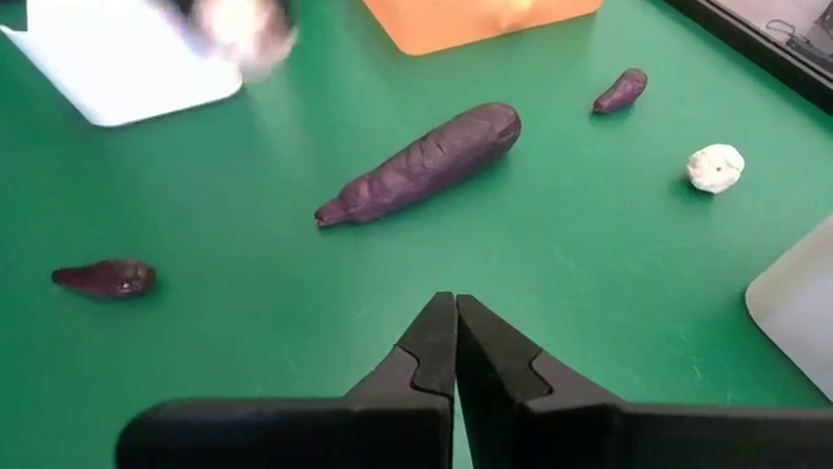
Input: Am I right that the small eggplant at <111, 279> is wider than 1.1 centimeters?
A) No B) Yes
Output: B)
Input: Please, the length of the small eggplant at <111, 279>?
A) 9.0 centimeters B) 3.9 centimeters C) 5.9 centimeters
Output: C)
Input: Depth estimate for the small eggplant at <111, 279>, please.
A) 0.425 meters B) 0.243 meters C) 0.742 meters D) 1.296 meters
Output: B)
